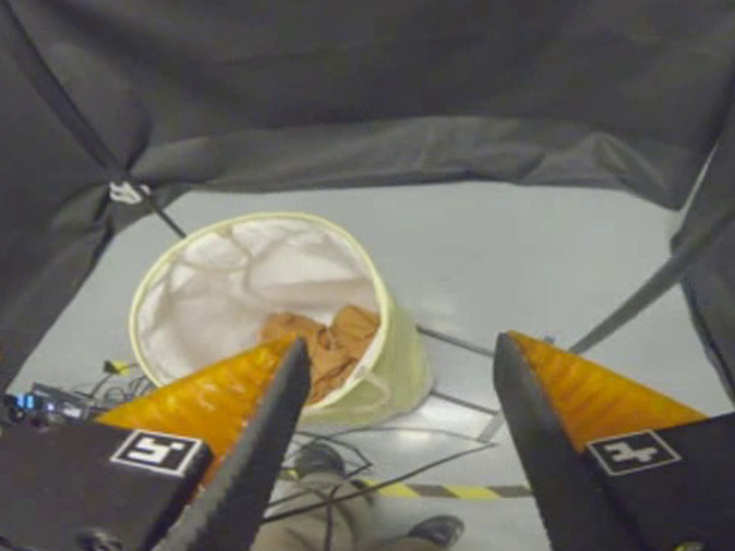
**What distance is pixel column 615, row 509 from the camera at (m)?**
Around 0.072 m

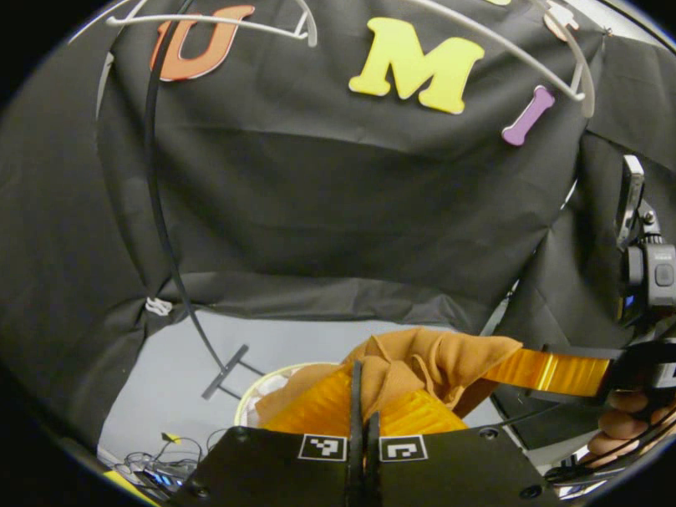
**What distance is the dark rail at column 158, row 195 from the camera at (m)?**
Around 0.348 m

